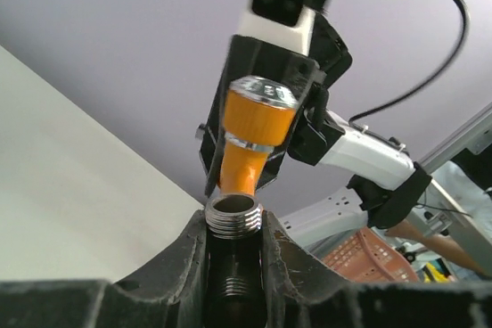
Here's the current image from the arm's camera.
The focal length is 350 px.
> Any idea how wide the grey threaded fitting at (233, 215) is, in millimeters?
about 21 millimeters
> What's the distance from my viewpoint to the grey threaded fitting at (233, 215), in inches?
about 5.0 inches
